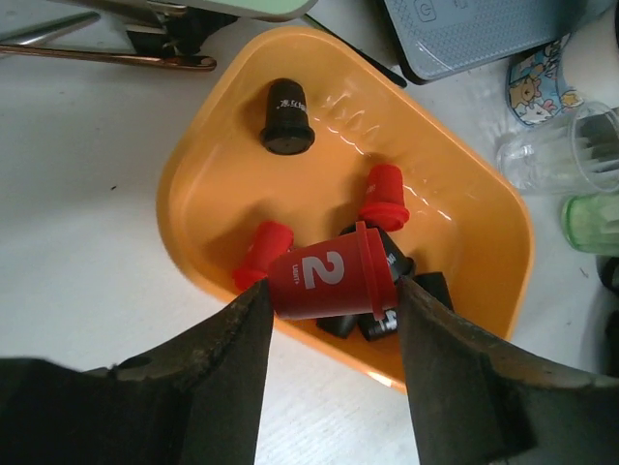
Euclidean distance the surface at 459,291 to the surface at 424,78 (centimeters):
16.5
the surface at 419,212 depth value (centimeters):
31.1
lens-to-surface at 424,78 distance (centimeters):
27.0
